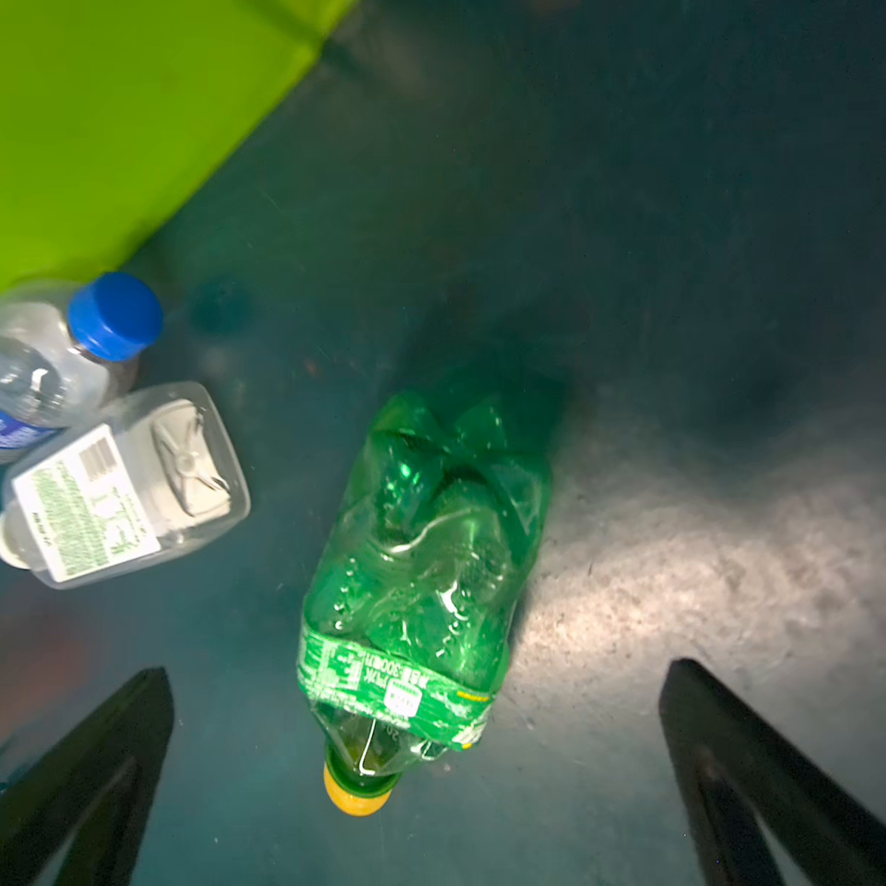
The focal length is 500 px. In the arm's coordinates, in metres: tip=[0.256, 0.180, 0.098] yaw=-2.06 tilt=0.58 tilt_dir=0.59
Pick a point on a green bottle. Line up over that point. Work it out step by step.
Green bottle: at (433, 543)
Spot straight below the gripper: (462, 595)
Error right in the picture ≈ -0.008 m
Error up in the picture ≈ 0.011 m
Picture right, in the arm's axes = (cos(yaw), sin(yaw)) = (cos(-2.06), sin(-2.06)) = (-0.470, -0.883)
Picture up, in the arm's axes = (-sin(yaw), cos(yaw)) = (0.883, -0.470)
Move = error right * picture right + error up * picture up = -0.008 * (-0.470, -0.883) + 0.011 * (0.883, -0.470) = (0.013, 0.002) m
New position = tip + move = (0.256, 0.180) + (0.013, 0.002) = (0.269, 0.182) m
Length of the move = sqrt(0.013^2 + 0.002^2) = 0.013 m
Lined up already (within 0.02 m)? 0.013 < 0.02, so yes
